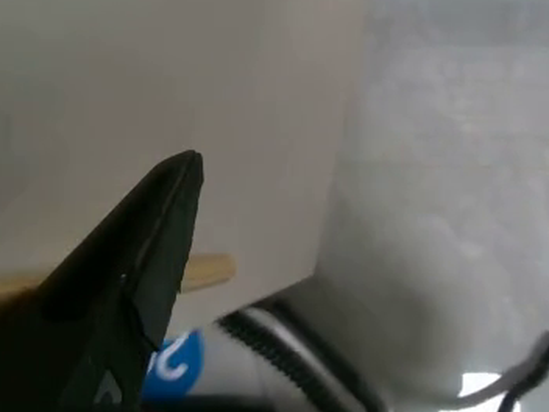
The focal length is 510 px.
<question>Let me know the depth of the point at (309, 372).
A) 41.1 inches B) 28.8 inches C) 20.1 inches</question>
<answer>C</answer>
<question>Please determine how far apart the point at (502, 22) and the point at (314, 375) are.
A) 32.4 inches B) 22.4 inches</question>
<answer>B</answer>
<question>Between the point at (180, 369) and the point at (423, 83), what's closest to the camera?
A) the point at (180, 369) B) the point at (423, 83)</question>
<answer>A</answer>
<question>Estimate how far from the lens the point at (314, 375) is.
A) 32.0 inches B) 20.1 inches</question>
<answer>B</answer>
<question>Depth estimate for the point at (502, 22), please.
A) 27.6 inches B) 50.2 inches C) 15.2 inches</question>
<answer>A</answer>
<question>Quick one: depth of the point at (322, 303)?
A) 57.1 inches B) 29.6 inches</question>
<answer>B</answer>
